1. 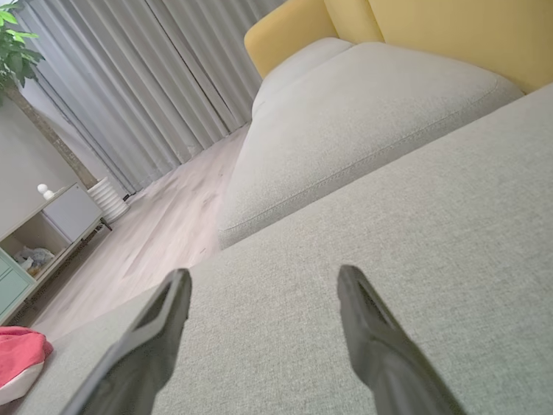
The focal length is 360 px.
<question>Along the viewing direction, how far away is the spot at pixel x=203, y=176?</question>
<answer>2.82 meters.</answer>
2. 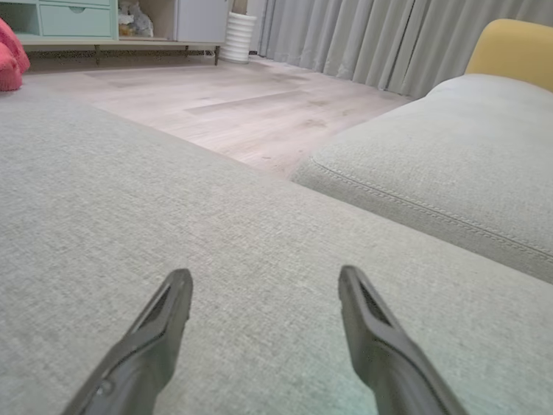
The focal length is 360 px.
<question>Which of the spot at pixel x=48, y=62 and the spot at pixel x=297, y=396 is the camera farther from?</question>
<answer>The spot at pixel x=48, y=62.</answer>
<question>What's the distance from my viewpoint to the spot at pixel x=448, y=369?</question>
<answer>0.13 meters.</answer>
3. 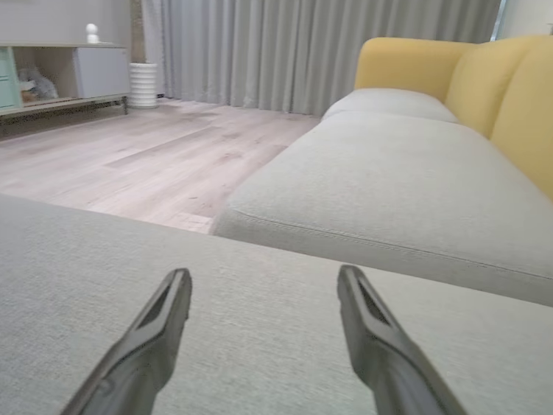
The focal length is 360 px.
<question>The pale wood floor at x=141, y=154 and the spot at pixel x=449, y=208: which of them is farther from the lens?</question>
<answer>The pale wood floor at x=141, y=154.</answer>
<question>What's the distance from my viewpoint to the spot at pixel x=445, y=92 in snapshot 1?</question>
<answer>0.60 meters.</answer>
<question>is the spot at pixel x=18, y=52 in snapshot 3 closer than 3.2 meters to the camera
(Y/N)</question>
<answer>Y.</answer>
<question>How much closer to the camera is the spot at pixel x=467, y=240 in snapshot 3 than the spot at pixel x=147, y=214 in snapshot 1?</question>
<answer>2.36 meters.</answer>
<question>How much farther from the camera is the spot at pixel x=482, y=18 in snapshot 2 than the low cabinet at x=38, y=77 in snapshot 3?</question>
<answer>0.58 meters.</answer>
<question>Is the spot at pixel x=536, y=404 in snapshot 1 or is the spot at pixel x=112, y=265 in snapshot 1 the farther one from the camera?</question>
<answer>The spot at pixel x=112, y=265 in snapshot 1.</answer>
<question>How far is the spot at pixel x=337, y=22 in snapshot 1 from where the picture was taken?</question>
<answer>2.34 meters.</answer>
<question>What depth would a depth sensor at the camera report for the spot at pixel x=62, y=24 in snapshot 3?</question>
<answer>2.61 meters.</answer>
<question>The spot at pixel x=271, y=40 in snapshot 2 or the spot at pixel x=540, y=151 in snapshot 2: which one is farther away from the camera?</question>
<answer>The spot at pixel x=271, y=40 in snapshot 2.</answer>
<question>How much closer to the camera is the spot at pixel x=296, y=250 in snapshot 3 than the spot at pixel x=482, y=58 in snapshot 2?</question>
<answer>1.86 meters.</answer>
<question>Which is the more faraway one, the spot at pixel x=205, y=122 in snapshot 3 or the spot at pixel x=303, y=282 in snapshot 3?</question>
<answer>The spot at pixel x=205, y=122 in snapshot 3.</answer>
